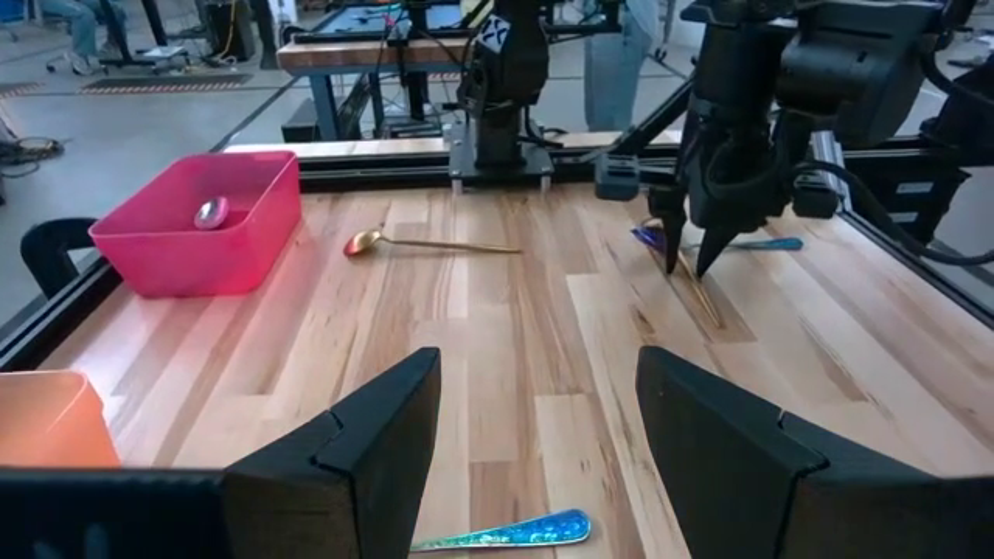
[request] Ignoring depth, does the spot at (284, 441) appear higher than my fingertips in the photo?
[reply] No.
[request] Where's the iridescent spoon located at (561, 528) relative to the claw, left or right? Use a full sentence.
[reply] Relative to the gripper, the iridescent spoon located at (561, 528) is on the right.
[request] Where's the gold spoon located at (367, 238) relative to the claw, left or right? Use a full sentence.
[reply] Relative to the gripper, the gold spoon located at (367, 238) is on the left.
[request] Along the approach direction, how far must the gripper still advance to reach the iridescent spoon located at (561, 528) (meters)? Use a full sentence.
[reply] Measured along the approach axis, the fingertips are short of the iridescent spoon located at (561, 528) by 0.106 m.
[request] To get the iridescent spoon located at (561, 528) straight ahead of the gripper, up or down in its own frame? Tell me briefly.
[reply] It's down in the gripper's frame.
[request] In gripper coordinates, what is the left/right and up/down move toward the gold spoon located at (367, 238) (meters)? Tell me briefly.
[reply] Move the gripper 0.147 m left and 0.075 m down.
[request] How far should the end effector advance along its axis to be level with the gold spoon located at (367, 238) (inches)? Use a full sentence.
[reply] Ignoring sideways offset, the gold spoon located at (367, 238) is ahead of the fingertips along the gripper's pointing direction by 15.7 in.
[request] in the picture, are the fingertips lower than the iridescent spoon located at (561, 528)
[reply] No.
